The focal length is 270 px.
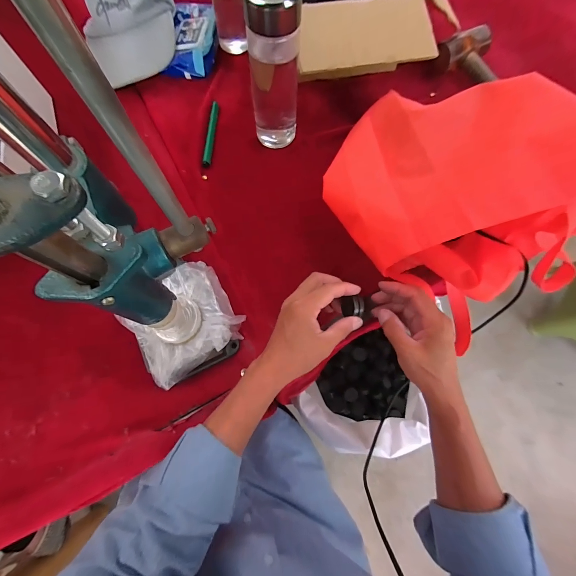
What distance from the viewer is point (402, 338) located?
31.9 cm

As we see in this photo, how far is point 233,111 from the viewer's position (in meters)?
0.501

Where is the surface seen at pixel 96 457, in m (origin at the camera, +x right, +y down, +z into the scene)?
(-0.231, 0.204, 0.330)

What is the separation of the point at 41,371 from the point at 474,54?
0.869 m

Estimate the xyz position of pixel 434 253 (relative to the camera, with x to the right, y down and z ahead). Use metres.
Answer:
(0.196, -0.046, 0.366)

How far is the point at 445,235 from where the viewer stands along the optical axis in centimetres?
26.6

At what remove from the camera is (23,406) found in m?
0.342

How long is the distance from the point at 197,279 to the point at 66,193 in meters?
0.247

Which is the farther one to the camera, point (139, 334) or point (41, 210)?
point (139, 334)

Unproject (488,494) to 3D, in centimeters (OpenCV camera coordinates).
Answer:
(21.3, 21.9, 29.1)

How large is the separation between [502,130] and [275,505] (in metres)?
0.548

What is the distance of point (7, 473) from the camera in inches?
12.71

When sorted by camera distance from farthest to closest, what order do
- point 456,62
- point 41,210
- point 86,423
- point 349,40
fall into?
point 456,62 → point 349,40 → point 86,423 → point 41,210

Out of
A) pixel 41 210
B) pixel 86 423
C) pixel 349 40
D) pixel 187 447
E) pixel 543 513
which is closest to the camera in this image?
pixel 41 210

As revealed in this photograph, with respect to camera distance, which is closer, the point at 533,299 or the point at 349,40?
the point at 349,40

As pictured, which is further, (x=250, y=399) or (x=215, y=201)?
(x=215, y=201)

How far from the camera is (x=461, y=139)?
0.300 metres

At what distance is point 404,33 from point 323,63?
0.136 meters

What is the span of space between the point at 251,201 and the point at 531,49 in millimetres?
661

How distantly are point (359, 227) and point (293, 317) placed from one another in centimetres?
13.6

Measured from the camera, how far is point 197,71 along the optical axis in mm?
506

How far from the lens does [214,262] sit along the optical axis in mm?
408

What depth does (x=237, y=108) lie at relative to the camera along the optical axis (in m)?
0.503
